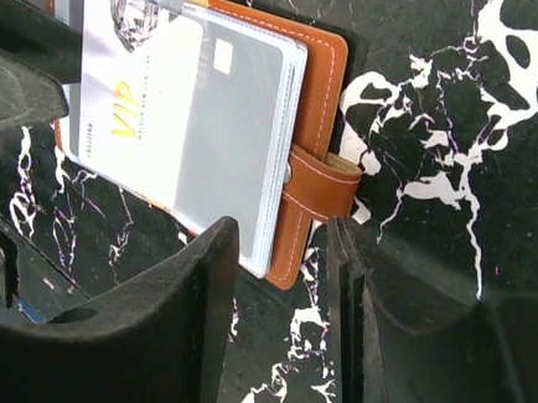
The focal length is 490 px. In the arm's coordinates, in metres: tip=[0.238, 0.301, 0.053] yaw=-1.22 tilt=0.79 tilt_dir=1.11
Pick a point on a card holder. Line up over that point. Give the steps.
Card holder: at (320, 190)
Spot straight below the gripper: (328, 196)
Gap right in the picture ≈ -0.002 m
Gap up in the picture ≈ 0.002 m
Picture right, in the arm's axes = (cos(yaw), sin(yaw)) = (cos(-1.22), sin(-1.22)) = (0.344, -0.939)
Picture up, in the arm's axes = (-sin(yaw), cos(yaw)) = (0.939, 0.344)
Move = gap right * picture right + gap up * picture up = -0.002 * (0.344, -0.939) + 0.002 * (0.939, 0.344) = (0.001, 0.003) m
Goal = tip + move = (0.238, 0.301) + (0.001, 0.003) = (0.239, 0.304) m
Length of the move = sqrt(0.001^2 + 0.003^2) = 0.003 m
Lined up before the move (within 0.02 m)? 0.003 < 0.02, so yes
